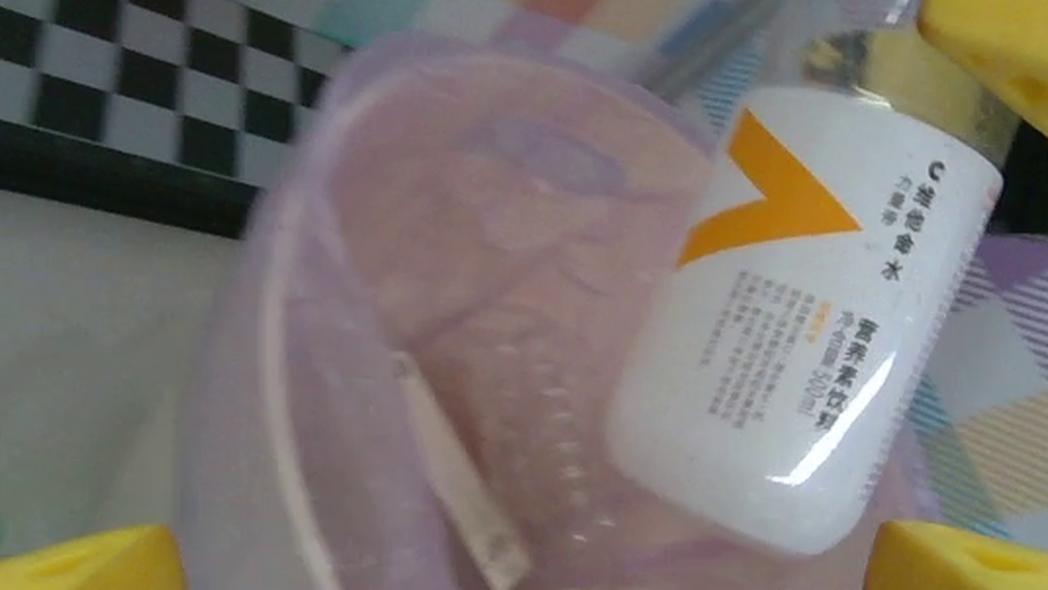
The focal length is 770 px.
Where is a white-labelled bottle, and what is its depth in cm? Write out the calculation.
Location: (784, 345)
Edges: (739, 109), (988, 216)
Size in the image = √((988 − 739)² + (216 − 109)²) = 271 px
Physical size ≈ 6.2 cm
Distance from the camera = focal length × physical size / size in the image = 770 × 6.2 / 271 = 17.6 cm
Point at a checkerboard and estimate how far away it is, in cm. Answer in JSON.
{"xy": [34, 28], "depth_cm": 45.3}
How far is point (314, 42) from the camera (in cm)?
59.6
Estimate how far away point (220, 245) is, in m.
0.509
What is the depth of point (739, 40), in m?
0.845
